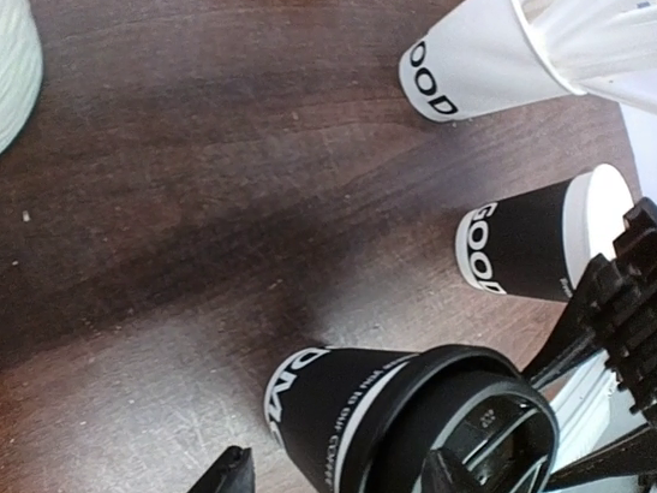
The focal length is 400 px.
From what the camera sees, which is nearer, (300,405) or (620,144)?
(300,405)

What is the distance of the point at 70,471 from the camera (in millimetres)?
147

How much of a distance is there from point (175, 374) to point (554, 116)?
424mm

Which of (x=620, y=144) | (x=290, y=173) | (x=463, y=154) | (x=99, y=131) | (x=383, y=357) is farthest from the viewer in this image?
(x=620, y=144)

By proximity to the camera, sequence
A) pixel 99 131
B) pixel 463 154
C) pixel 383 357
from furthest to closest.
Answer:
pixel 463 154 > pixel 99 131 > pixel 383 357

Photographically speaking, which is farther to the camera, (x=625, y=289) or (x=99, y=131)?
(x=99, y=131)

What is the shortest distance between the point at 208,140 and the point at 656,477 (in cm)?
86.2

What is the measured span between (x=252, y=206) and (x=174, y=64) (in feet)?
0.289

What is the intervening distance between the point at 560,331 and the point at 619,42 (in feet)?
0.422

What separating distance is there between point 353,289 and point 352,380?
3.89 inches

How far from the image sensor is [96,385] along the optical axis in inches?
6.30

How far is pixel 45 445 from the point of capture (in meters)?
0.143

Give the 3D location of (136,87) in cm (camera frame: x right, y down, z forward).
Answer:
(-9.7, -8.1, 17.9)

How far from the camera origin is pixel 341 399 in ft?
0.431

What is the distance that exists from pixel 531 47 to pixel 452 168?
0.404ft

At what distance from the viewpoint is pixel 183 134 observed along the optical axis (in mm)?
190

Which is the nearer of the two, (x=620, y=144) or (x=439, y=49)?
(x=439, y=49)

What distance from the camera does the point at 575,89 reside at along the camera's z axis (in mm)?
179

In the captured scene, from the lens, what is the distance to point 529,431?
0.121 metres

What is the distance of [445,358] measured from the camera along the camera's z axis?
0.118 metres

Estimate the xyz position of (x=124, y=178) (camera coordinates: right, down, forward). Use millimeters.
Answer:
(-97, -33, 175)

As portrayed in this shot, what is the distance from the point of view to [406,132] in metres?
0.262

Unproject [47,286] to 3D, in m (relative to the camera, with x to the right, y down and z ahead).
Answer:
(-0.128, 0.017, 0.153)
